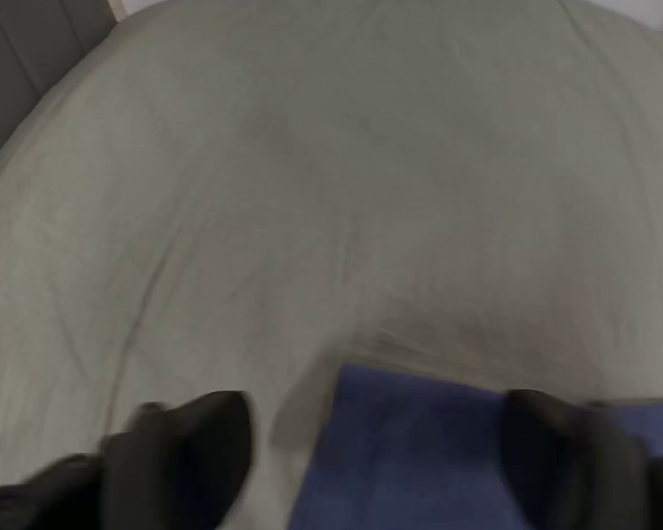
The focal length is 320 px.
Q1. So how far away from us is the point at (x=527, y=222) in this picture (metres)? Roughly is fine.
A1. 0.15 metres

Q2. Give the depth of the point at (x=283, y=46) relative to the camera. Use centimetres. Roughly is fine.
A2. 27 centimetres

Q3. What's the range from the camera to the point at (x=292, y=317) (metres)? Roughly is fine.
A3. 0.14 metres

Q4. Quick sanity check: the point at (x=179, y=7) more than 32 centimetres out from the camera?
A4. yep

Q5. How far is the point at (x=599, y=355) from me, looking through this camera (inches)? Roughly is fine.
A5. 4 inches

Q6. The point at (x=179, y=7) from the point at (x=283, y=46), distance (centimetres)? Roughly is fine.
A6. 44 centimetres

